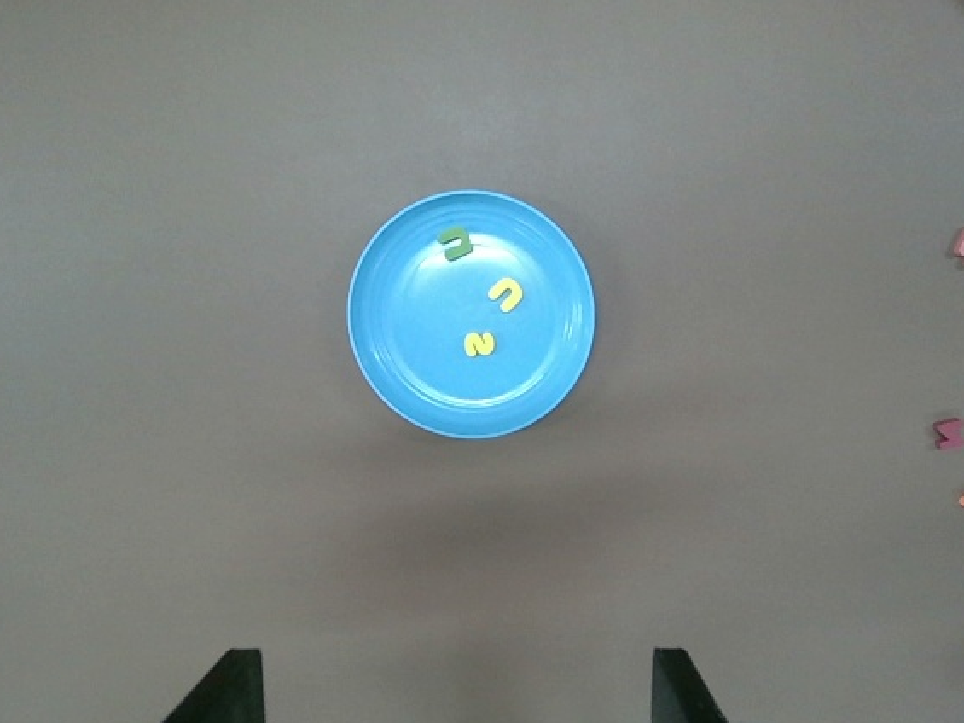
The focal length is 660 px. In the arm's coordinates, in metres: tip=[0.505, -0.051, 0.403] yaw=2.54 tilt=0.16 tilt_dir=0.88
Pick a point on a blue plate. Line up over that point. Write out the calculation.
Blue plate: at (468, 355)
Where the gripper would land: (496, 368)
Gap right in the image ≈ -0.023 m
Gap up in the image ≈ 0.012 m
Image right, in the arm's axes = (cos(yaw), sin(yaw)) = (cos(2.54), sin(2.54)) = (-0.824, 0.566)
Image up, in the arm's axes = (-sin(yaw), cos(yaw)) = (-0.566, -0.824)
Move = gap right * image right + gap up * image up = -0.023 * (-0.824, 0.566) + 0.012 * (-0.566, -0.824) = (0.012, -0.023) m
Target = tip + move = (0.505, -0.051) + (0.012, -0.023) = (0.517, -0.074) m
Distance to move = sqrt(0.012^2 + (-0.023)^2) = 0.026 m
Lined up already (within 0.02 m)? 0.026 >= 0.02, so no
